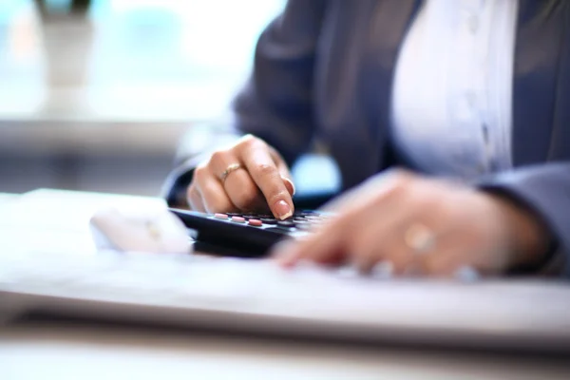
the black calculator at (247, 229) distance to camera: 730 mm.
